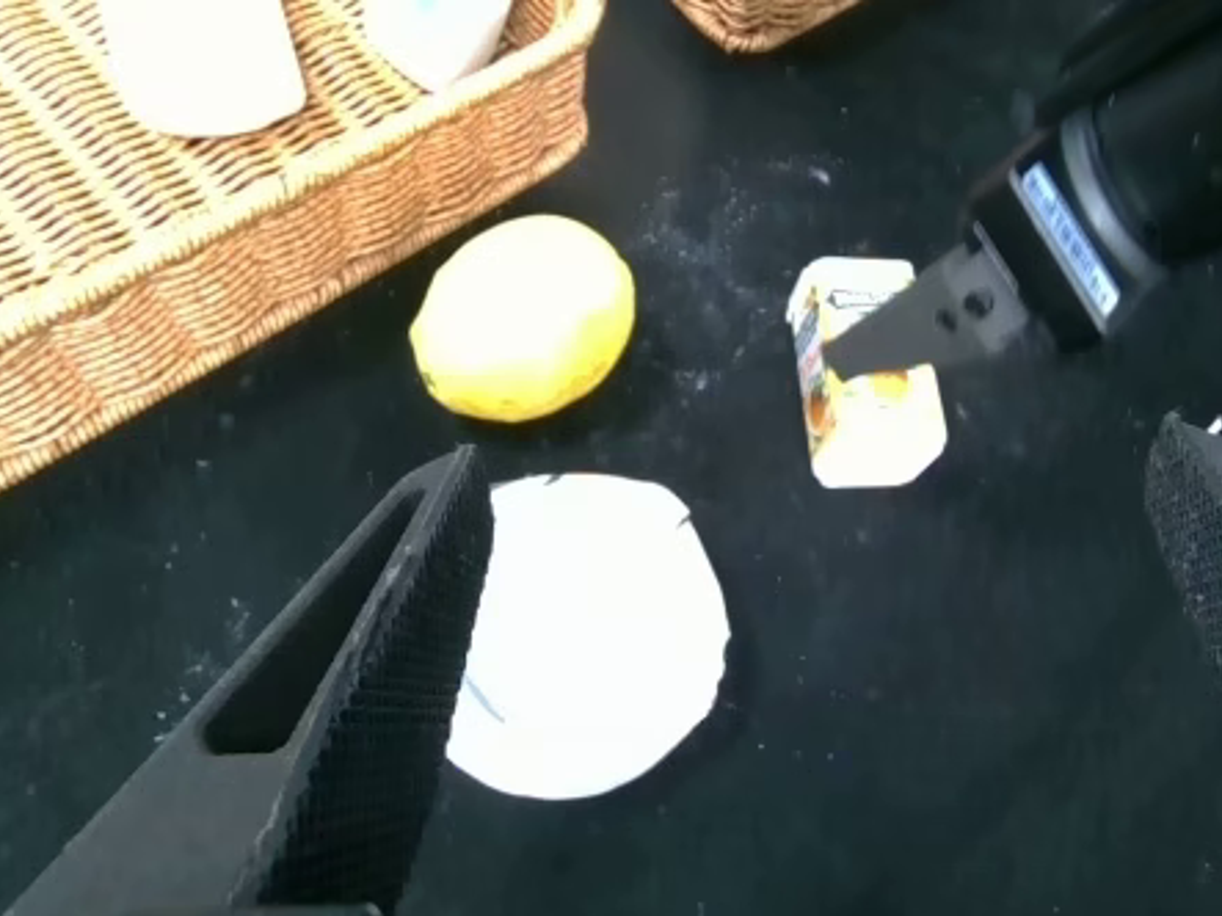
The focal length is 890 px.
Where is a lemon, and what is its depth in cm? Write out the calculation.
Position in the image: (528, 307)
Endpoints: (419, 372), (627, 268)
Size in the image = sqrt((627 - 419)**2 + (372 - 268)**2) = 233 px
Actual size ~ 7.9 cm
Depth = focal length * actual size / size in the image = 890 * 7.9 / 233 = 30.2 cm
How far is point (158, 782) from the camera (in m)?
0.070
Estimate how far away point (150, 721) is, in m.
0.270
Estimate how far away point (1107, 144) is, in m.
0.224
